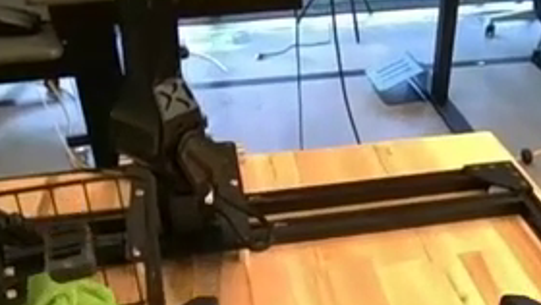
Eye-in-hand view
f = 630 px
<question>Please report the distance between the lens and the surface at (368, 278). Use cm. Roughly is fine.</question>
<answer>60 cm</answer>
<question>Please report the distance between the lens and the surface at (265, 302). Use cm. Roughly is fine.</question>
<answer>58 cm</answer>
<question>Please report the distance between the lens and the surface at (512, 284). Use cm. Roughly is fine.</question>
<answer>58 cm</answer>
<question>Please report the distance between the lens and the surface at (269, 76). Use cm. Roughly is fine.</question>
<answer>306 cm</answer>
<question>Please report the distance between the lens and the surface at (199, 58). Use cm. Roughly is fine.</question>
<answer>326 cm</answer>
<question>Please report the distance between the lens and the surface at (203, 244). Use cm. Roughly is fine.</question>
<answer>65 cm</answer>
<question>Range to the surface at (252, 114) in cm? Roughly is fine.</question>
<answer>273 cm</answer>
